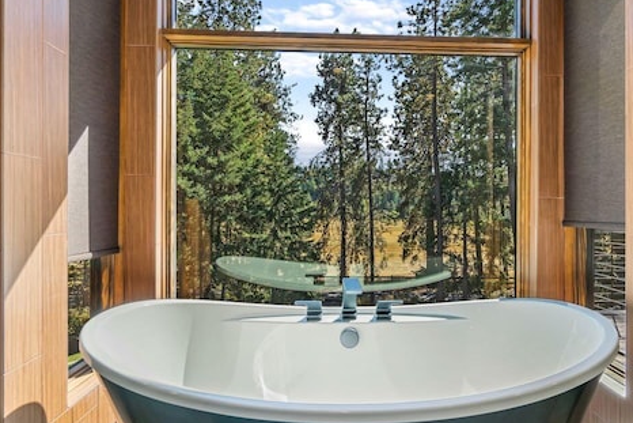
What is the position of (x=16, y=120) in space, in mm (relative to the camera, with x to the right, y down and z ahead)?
(-865, -264, 1556)

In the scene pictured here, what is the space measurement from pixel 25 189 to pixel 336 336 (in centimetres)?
128

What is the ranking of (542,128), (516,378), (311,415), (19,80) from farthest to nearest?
1. (542,128)
2. (516,378)
3. (19,80)
4. (311,415)

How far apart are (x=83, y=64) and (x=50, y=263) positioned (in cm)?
86

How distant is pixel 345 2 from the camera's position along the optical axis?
258cm

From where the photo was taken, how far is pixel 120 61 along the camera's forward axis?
2.50m

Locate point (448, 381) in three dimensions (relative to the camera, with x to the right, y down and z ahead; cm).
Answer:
(56, 72, 216)

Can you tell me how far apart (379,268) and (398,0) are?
1.36m

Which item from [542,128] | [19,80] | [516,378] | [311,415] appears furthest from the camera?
[542,128]

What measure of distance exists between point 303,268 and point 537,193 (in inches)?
48.3

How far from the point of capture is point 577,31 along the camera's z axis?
2.34 m

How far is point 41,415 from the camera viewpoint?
1683mm

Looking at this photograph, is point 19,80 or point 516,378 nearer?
point 19,80

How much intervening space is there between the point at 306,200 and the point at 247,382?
2.98ft

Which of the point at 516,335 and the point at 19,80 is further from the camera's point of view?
the point at 516,335

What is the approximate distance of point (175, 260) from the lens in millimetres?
2629

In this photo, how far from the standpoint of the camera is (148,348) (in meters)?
2.02

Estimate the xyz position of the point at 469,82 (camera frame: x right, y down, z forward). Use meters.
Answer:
(0.78, -0.66, 2.58)

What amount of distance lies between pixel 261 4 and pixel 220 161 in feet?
2.64

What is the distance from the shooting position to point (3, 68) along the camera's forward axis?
1491mm

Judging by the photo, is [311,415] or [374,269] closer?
[311,415]

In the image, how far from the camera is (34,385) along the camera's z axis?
5.41ft

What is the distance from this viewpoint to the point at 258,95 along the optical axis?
2.59 m
